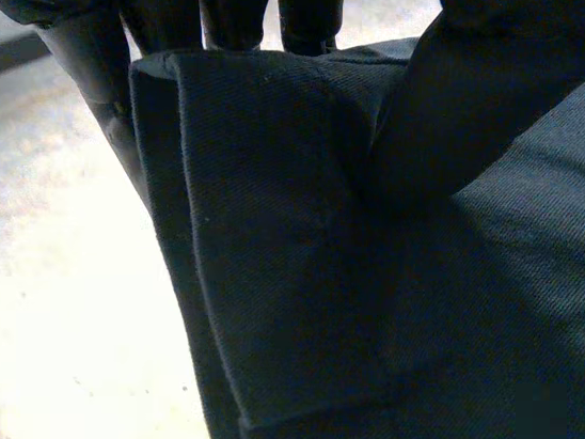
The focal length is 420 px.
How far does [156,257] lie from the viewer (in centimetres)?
81.8

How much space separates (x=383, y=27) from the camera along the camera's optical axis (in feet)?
3.597

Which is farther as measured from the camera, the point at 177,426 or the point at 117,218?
the point at 117,218

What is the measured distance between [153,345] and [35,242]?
0.353 meters

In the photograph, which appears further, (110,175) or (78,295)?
(110,175)

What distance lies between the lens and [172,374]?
695 millimetres

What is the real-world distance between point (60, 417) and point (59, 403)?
0.023 m

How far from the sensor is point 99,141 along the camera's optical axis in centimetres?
99.5

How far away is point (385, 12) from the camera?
1.125m

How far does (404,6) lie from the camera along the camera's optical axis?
1.132m

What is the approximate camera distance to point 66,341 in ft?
2.408

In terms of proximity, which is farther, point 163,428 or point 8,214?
point 8,214

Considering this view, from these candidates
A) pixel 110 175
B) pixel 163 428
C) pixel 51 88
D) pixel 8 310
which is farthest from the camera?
pixel 51 88

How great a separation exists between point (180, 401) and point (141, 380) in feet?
0.257

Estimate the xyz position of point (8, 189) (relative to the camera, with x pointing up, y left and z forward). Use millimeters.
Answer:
(66, 631, 928)

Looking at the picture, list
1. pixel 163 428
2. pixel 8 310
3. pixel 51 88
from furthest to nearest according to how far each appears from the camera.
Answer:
pixel 51 88, pixel 8 310, pixel 163 428

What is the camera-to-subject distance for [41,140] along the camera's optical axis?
3.299 feet

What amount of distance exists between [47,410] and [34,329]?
0.153 meters

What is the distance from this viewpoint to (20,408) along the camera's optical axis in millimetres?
675

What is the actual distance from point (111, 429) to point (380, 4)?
1163 millimetres

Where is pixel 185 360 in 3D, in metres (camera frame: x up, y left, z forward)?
(-0.241, 0.183, 0.707)

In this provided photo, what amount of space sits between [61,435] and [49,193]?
508mm

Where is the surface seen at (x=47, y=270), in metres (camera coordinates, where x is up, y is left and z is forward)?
(-0.101, 0.479, 0.813)
